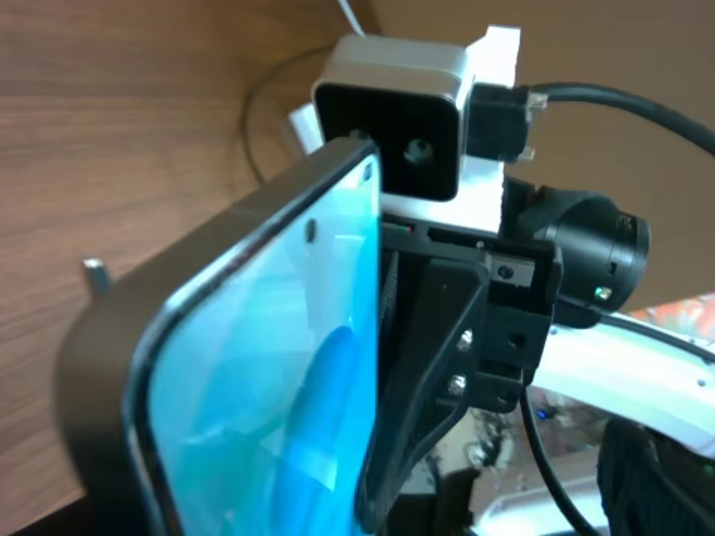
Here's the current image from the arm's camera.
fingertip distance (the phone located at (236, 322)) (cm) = 5.4
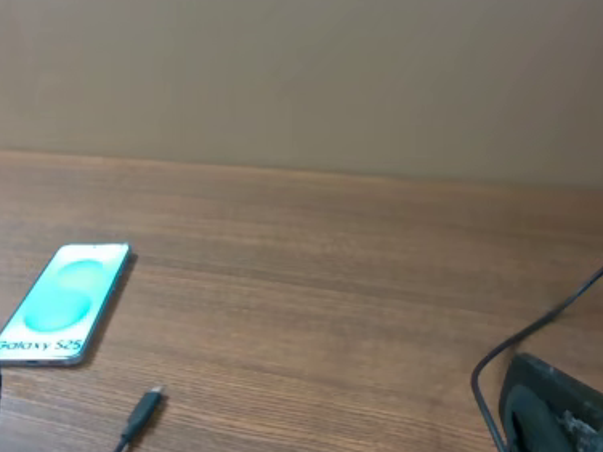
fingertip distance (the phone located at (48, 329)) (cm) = 32.4
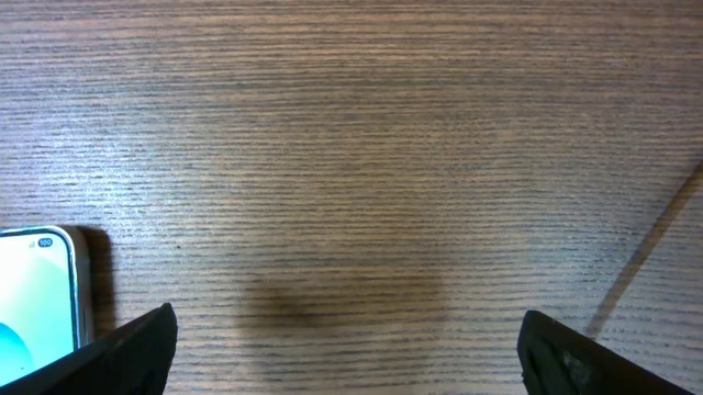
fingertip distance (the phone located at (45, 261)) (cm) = 9.7
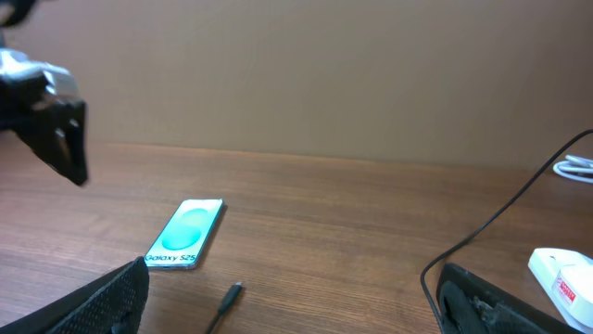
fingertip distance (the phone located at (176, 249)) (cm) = 32.3
